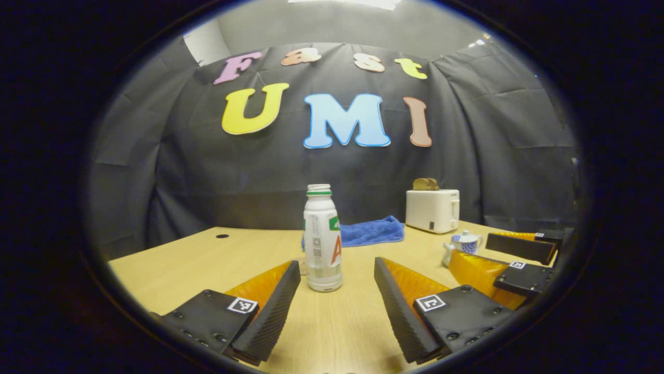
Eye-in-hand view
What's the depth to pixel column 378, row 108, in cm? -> 69.1
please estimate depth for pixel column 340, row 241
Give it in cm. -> 24.7
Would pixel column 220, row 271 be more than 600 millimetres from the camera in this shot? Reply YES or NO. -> NO
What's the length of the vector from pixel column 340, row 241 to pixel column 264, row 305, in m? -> 0.186
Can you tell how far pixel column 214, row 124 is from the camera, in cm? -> 60.8
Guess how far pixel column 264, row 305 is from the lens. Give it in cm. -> 7.0
